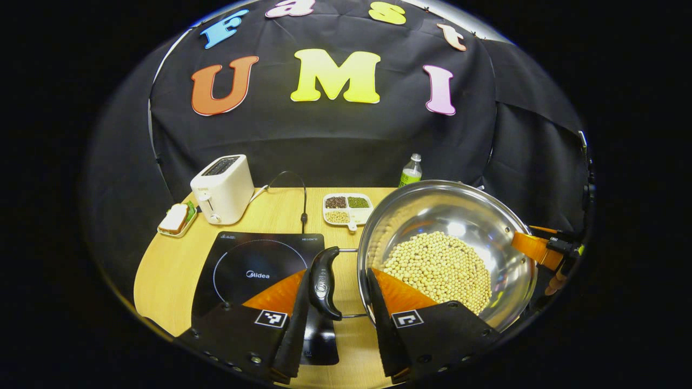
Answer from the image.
[request] How far does the camera sit from the spot at (403,259)? In cm, please. Leave out the unit.
[reply] 20.1
[request] In this picture, how far from the camera is the spot at (231,232)? In cm, please. Leave out the unit.
[reply] 32.9
[request] Work out how much farther the spot at (231,143) lies from the camera than the spot at (287,244) does. In cm, please. Leave out the unit.
[reply] 22.8
[request] Find the depth of the spot at (351,122). In cm, please. Leave out the unit.
[reply] 61.9
